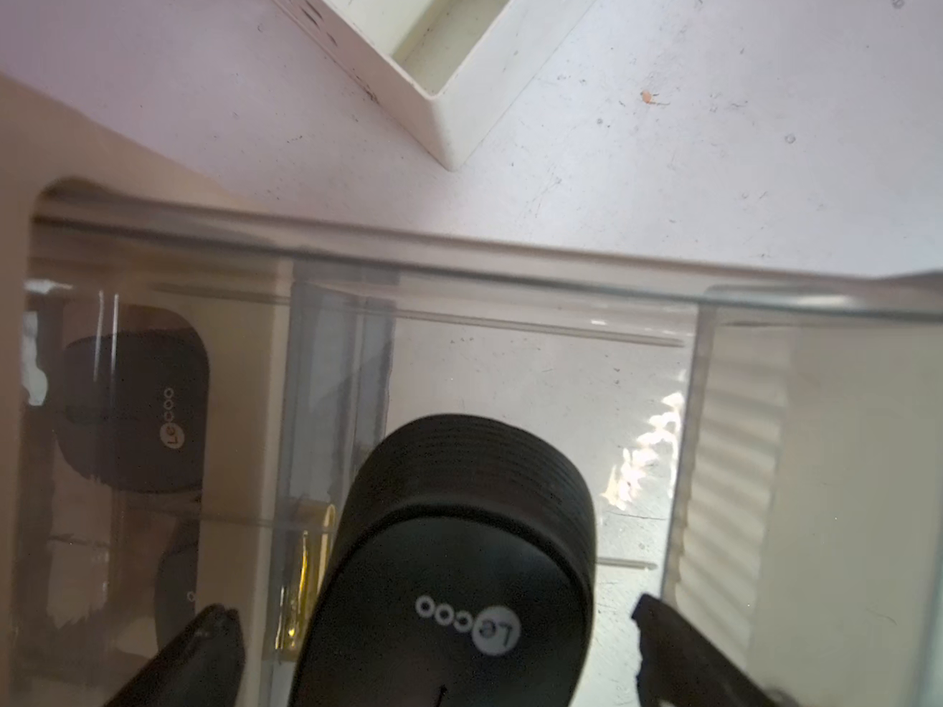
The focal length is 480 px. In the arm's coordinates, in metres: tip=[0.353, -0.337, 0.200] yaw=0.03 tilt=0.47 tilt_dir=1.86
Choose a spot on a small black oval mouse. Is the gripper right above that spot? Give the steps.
Small black oval mouse: pixel (495, 637)
Spot straight below the gripper: (433, 628)
Gap right in the image: about 0.012 m
Gap up in the image: about -0.001 m
Image right, in the arm's axes = (cos(yaw), sin(yaw)) = (cos(0.03), sin(0.03)) = (1.000, 0.030)
Image up, in the arm's axes = (-sin(yaw), cos(yaw)) = (-0.030, 1.000)
Move = gap right * image right + gap up * image up = 0.012 * (1.000, 0.030) + (-0.001) * (-0.030, 1.000) = (0.012, -0.001) m
New position = tip + move = (0.353, -0.337) + (0.012, -0.001) = (0.365, -0.338) m
Distance to move = sqrt(0.012^2 + (-0.001)^2) = 0.012 m
Lined up (within 0.02 m)? 0.012 < 0.02, so yes
